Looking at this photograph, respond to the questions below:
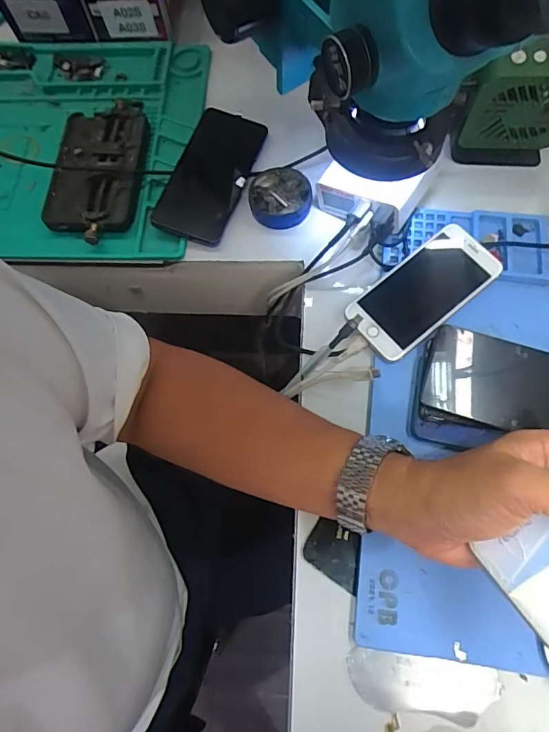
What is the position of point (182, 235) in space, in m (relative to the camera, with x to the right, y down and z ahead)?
(-0.091, -0.128, 0.459)

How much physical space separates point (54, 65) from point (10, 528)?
564 mm

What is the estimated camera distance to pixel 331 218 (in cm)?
46.2

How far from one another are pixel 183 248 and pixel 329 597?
331 millimetres

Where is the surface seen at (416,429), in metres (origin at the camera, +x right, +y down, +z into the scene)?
(0.114, 0.051, 0.375)

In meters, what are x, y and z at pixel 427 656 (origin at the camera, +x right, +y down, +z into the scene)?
(0.107, 0.203, 0.326)

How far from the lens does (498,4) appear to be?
19.5 centimetres

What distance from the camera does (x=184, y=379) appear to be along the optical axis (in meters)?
0.377

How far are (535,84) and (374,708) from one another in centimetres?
49.6

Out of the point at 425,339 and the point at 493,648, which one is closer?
the point at 493,648

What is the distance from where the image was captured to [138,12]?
1.752 feet

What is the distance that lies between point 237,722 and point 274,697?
0.284 feet

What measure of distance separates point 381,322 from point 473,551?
19.1 cm

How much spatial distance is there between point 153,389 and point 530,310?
33.1 cm

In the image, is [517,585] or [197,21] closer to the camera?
[517,585]

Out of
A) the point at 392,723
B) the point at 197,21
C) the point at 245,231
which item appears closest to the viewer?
the point at 392,723

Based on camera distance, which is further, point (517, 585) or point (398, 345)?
point (398, 345)

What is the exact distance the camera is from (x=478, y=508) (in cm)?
25.5

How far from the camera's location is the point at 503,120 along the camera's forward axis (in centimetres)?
42.4

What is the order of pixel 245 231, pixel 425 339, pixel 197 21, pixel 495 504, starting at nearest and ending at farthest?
1. pixel 495 504
2. pixel 425 339
3. pixel 245 231
4. pixel 197 21

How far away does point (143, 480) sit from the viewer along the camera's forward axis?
537 millimetres

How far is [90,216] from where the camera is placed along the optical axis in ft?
1.501

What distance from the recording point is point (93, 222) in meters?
0.458
